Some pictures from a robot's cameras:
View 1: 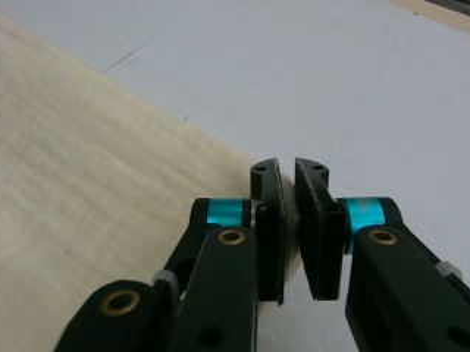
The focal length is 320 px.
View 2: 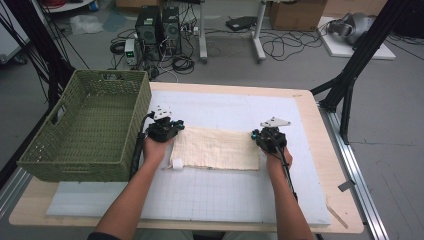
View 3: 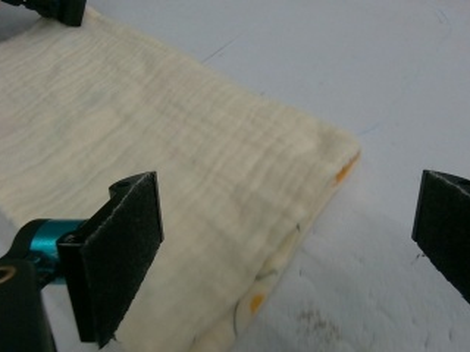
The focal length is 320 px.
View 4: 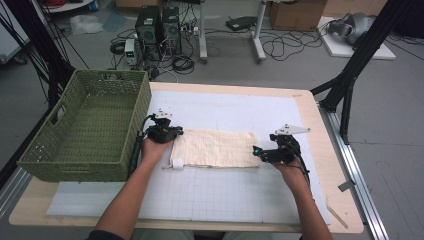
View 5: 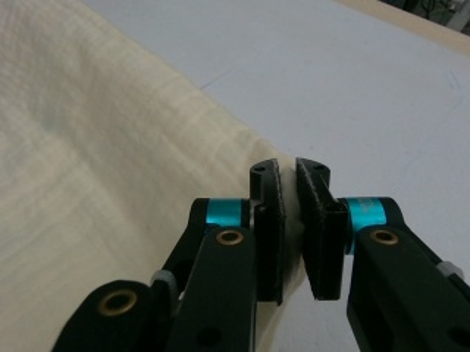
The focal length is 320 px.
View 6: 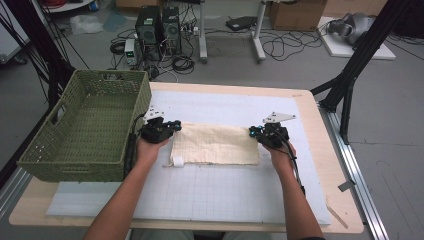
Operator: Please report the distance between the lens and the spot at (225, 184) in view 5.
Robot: Depth: 11.7 cm.
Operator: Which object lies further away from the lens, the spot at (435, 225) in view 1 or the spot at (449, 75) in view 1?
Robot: The farther one is the spot at (449, 75) in view 1.
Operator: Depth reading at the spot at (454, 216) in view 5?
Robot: 15.3 cm from the camera.
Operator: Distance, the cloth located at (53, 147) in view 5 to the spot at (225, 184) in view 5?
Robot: About 11.4 cm.
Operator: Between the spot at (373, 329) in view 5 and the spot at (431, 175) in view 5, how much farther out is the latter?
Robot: Approximately 10.4 cm.
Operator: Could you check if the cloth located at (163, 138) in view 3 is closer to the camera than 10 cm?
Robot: nope
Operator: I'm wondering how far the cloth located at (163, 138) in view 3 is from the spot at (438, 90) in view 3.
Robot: It's about 17.7 cm.
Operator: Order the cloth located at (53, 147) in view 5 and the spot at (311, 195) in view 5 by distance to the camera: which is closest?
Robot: It looks like the spot at (311, 195) in view 5 is nearer.
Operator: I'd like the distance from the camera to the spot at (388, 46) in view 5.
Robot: Around 24.2 cm.
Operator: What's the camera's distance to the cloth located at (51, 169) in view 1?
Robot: Estimated at 14.6 cm.
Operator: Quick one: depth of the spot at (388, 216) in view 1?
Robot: Its depth is about 7.5 cm.
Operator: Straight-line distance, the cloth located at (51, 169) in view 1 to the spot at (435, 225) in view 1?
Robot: approx 17.3 cm
